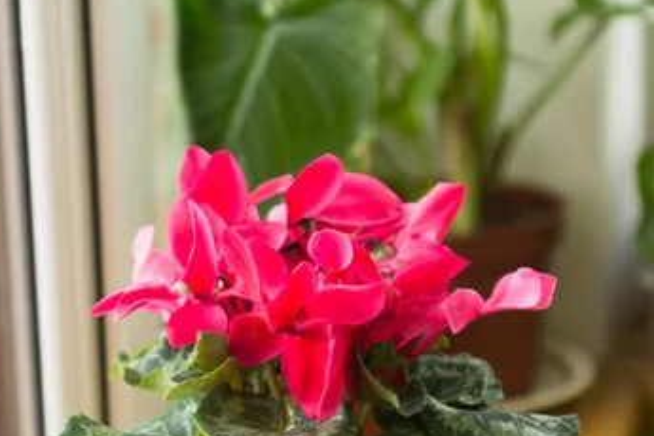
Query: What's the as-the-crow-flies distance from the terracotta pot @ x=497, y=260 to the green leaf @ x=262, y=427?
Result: 58.0 cm
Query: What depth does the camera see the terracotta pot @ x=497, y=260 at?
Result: 151.0 cm
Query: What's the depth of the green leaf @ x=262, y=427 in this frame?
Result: 97.8 cm
